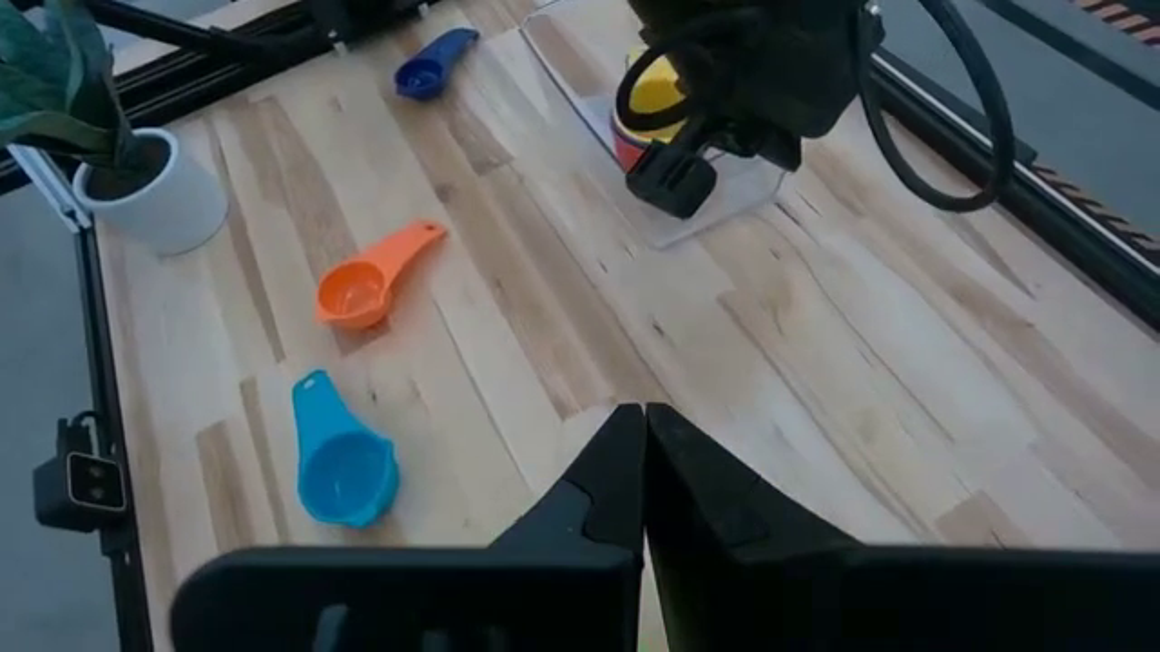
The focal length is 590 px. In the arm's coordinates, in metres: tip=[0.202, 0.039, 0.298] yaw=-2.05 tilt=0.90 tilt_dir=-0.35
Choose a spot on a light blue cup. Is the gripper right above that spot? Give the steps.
Light blue cup: at (348, 468)
Where the gripper would land: (680, 602)
Offset right in the image ≈ -0.224 m
Offset up in the image ≈ 0.086 m
Image right, in the arm's axes = (cos(yaw), sin(yaw)) = (cos(-2.05), sin(-2.05)) = (-0.461, -0.887)
Image up, in the arm's axes = (-sin(yaw), cos(yaw)) = (0.887, -0.461)
Move = offset right × image right + offset up × image up = -0.224 × (-0.461, -0.887) + 0.086 × (0.887, -0.461) = (0.180, 0.159) m
Goal = tip + move = (0.202, 0.039) + (0.180, 0.159) = (0.382, 0.198) m
Length of the move = √(0.180² + 0.159²) = 0.240 m
Lined up (within 0.02 m)? 0.240 ≥ 0.02, so no
